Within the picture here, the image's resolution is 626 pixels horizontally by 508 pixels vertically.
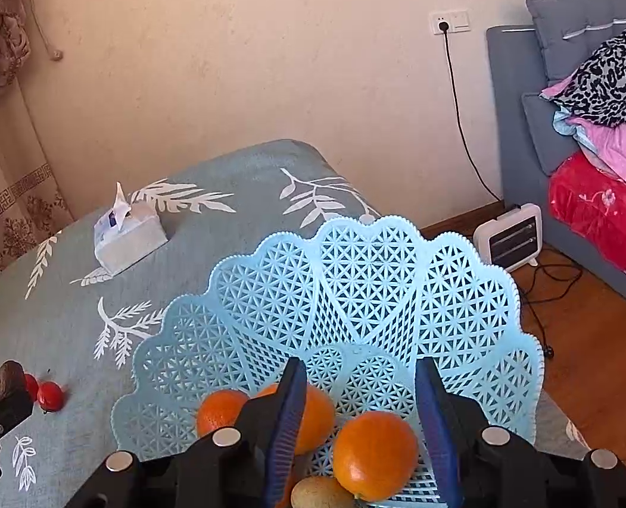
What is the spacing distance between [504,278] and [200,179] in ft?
1.733

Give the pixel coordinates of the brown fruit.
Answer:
(8, 378)

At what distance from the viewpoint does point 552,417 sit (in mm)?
144

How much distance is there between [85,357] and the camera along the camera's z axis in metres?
0.302

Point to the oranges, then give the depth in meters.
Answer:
[375, 455], 0.128 meters

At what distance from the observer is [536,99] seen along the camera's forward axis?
3.525ft

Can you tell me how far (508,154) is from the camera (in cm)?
133.4

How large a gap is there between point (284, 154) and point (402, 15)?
0.943m

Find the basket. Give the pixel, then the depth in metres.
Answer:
[362,274], 0.226 metres

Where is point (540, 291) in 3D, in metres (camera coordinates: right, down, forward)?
(0.800, 0.124, 1.114)

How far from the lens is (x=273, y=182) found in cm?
50.0

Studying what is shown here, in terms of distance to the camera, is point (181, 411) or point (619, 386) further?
point (619, 386)

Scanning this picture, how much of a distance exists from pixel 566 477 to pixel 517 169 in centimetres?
153.0

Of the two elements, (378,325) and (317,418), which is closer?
(317,418)

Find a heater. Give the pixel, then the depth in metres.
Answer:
(511, 241), 1.162 metres

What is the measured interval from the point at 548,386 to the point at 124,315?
1.031m

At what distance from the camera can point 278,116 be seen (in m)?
1.180

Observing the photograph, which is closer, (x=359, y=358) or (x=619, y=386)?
(x=359, y=358)

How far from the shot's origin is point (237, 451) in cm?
7.3

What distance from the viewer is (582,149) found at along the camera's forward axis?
3.241 feet

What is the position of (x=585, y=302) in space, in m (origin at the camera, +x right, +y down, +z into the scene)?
(0.926, 0.155, 0.996)
